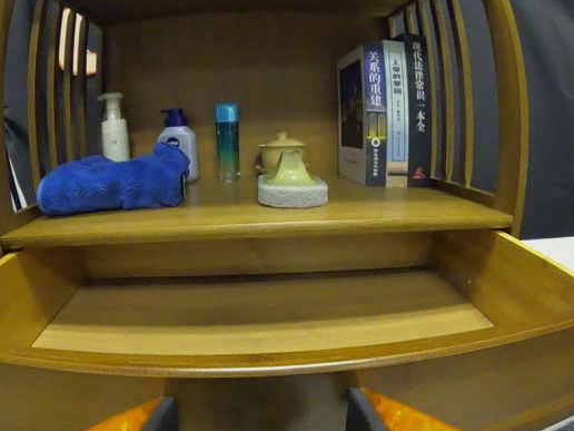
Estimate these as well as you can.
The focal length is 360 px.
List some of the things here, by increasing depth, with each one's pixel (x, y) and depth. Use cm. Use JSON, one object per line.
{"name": "blue towel", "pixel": [95, 183], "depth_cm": 35.6}
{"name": "book", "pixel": [394, 52], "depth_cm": 42.2}
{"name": "book", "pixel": [360, 74], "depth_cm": 45.9}
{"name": "book", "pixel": [419, 111], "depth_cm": 45.9}
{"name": "white bottle with dark cap", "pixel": [177, 133], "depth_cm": 54.7}

